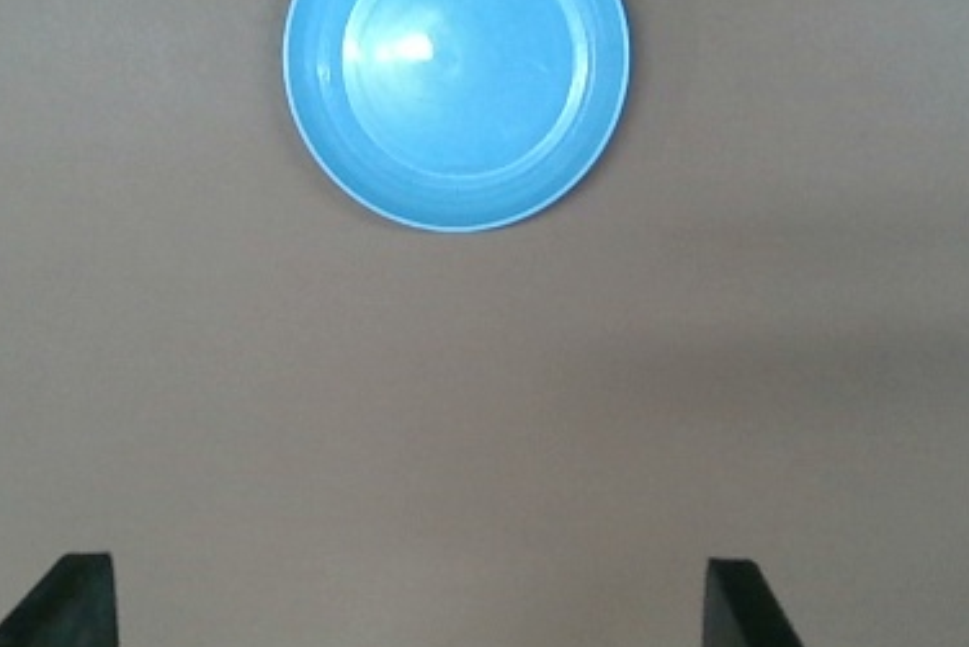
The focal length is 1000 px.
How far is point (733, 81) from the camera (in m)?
0.594
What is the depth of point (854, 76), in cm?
59.2
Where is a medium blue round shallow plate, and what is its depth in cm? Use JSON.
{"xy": [457, 57], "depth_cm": 59.2}
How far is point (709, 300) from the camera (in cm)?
60.9
